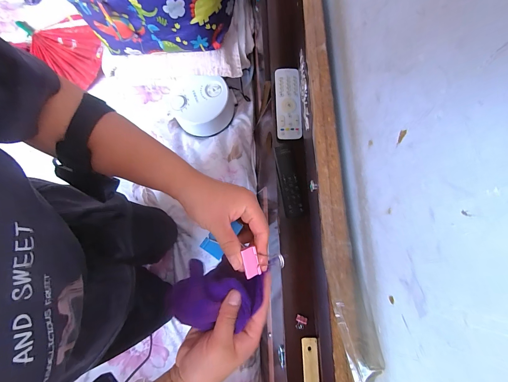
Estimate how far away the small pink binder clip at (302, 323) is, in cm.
49.1
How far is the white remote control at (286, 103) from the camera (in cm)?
56.0
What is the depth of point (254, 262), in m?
0.275
